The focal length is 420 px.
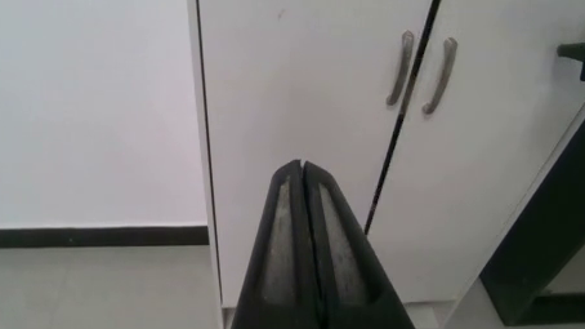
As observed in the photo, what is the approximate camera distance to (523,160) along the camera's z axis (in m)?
0.643

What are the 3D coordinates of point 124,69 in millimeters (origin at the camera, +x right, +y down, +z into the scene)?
(-306, -173, 771)

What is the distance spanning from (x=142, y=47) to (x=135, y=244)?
532mm

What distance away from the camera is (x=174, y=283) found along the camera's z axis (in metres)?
1.004

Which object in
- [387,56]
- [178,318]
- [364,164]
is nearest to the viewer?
[387,56]

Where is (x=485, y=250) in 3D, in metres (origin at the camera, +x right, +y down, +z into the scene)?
(0.347, 0.157, 0.780)

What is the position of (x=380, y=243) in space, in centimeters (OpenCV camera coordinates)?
(15.1, 13.5, 73.4)

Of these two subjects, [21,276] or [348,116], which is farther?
[21,276]

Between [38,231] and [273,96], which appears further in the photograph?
[38,231]

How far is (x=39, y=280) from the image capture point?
3.202 ft

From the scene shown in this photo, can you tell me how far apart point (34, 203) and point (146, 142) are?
33.6cm

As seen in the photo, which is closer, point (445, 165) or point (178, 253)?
point (445, 165)

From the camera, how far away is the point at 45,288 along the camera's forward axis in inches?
37.95

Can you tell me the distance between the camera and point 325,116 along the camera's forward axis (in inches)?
21.36

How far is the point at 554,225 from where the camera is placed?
0.862 meters

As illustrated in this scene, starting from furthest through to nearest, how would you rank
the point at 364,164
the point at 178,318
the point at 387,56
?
the point at 178,318 > the point at 364,164 > the point at 387,56

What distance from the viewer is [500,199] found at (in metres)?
0.695

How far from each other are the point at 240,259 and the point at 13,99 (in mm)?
531

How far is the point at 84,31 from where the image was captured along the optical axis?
28.43 inches

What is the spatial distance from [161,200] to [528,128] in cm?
75.2

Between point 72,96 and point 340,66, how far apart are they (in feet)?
1.825

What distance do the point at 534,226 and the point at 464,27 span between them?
59.9 cm

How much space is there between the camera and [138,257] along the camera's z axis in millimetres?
1044
